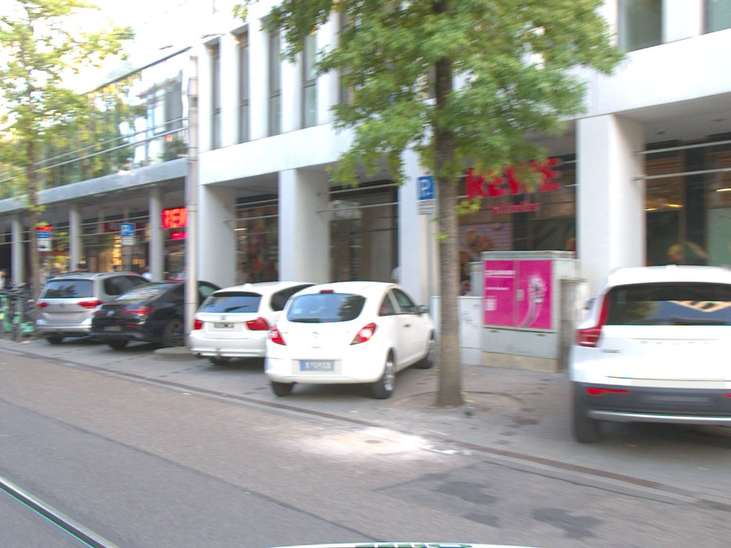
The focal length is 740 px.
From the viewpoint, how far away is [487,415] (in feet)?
29.0

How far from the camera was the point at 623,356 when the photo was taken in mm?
6546

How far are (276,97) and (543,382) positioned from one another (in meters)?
10.9

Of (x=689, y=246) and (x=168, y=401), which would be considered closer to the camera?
(x=168, y=401)

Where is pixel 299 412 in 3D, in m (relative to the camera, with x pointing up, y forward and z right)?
(-1.61, 9.01, -0.80)

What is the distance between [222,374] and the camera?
12403mm

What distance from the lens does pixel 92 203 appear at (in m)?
28.2

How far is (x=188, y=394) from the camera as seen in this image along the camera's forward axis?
34.0 feet

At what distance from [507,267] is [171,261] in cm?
1976

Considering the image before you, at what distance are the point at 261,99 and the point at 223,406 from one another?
10.6 metres

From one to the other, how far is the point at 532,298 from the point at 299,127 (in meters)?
7.94

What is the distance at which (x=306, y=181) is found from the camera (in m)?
17.3

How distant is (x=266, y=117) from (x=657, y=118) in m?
9.76

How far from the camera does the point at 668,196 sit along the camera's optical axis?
17.6 m

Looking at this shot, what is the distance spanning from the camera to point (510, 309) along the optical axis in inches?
467

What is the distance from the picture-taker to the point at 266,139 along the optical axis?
59.3 ft

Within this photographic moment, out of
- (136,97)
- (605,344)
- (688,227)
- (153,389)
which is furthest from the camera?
(136,97)

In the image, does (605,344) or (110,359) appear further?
(110,359)

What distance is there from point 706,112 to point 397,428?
7128 millimetres

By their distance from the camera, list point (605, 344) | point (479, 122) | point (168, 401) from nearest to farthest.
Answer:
point (605, 344) → point (479, 122) → point (168, 401)

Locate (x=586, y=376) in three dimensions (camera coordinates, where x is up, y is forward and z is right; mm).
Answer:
(-902, 6778, 2035)

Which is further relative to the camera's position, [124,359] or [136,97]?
[136,97]

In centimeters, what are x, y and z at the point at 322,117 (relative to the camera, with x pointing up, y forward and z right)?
(333, 1641, -96)
